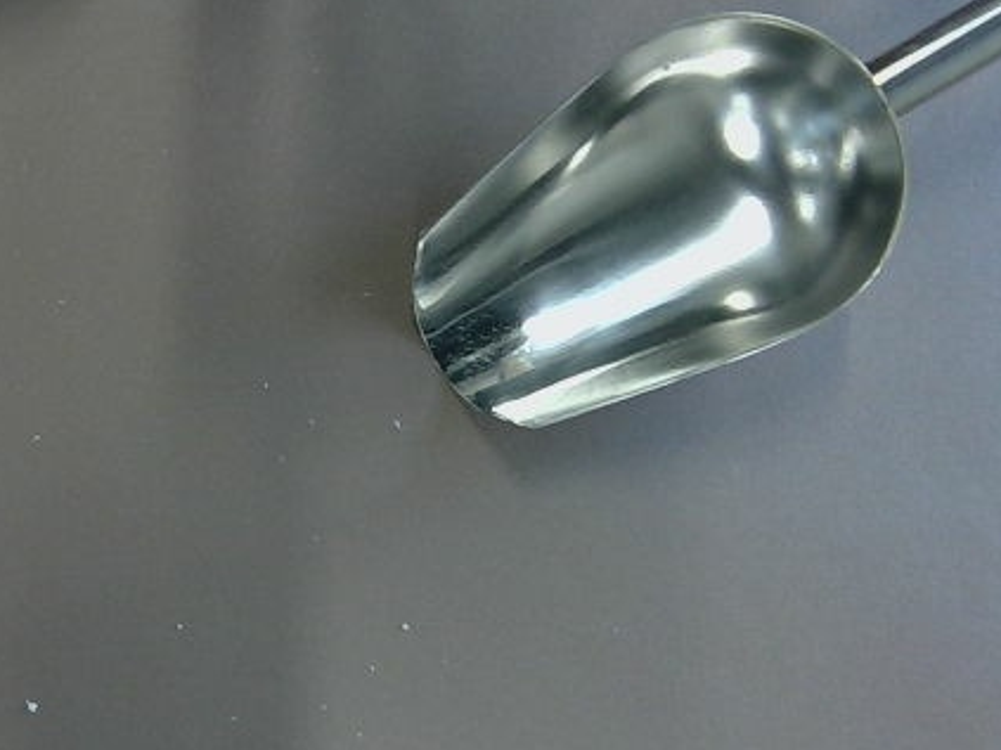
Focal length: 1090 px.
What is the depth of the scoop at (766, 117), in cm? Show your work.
Actual size: about 9.4 cm
Opposite edges: (728, 14), (838, 307)
Apparent size = sqrt((838 - 728)^2 + (307 - 14)^2) = 313 px
Distance = focal length * actual size / apparent size = 1090 * 9.4 / 313 = 32.7 cm
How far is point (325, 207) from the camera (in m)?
0.359
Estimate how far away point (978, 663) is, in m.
0.339
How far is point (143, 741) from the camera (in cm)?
33.9
